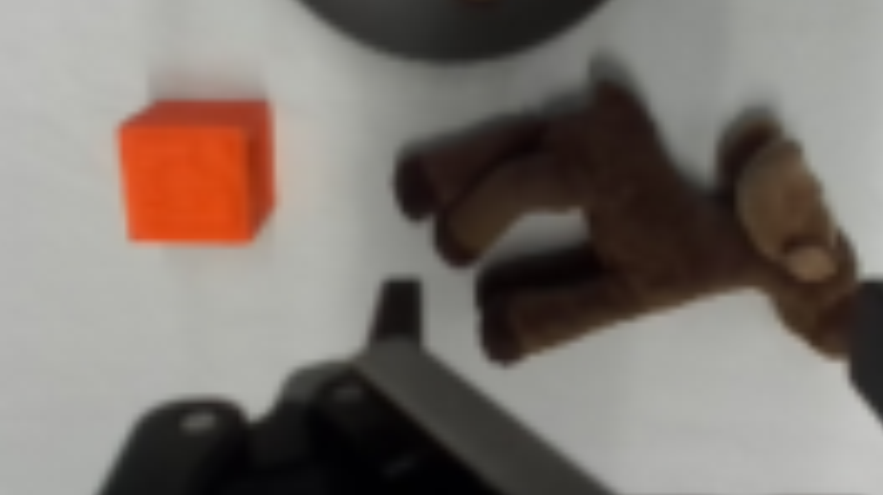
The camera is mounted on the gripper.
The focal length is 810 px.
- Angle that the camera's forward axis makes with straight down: 22 deg
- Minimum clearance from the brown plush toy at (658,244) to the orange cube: 6.0 centimeters
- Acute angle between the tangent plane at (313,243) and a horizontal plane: 0 deg
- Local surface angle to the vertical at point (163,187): 88 deg
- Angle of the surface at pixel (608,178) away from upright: 75 deg
